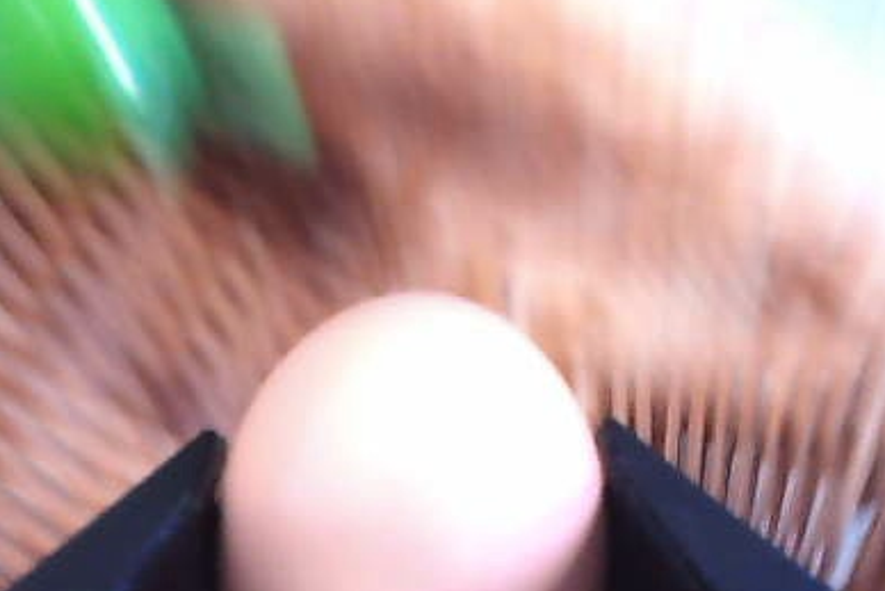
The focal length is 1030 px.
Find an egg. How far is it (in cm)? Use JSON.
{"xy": [413, 541], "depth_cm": 9.7}
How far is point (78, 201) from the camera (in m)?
0.17
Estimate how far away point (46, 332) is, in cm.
17.2
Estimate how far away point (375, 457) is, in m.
0.10
